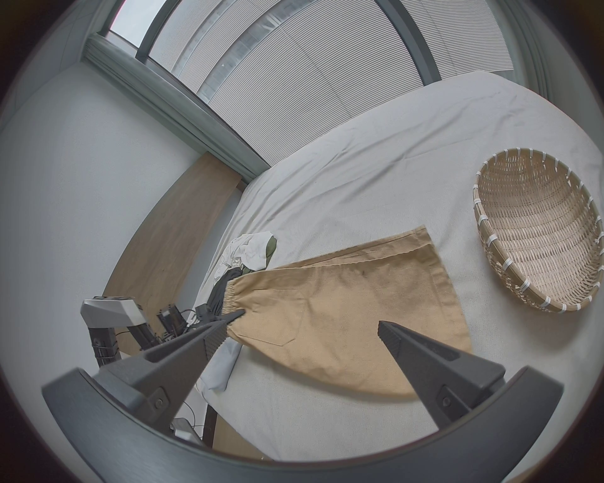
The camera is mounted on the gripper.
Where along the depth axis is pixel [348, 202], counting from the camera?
44.3 cm

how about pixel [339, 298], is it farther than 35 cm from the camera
no

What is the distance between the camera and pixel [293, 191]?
70.0 cm

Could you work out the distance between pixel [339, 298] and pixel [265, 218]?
55.9 cm

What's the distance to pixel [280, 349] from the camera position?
26.3 cm

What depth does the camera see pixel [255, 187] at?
114.3 cm

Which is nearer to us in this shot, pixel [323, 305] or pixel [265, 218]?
pixel [323, 305]

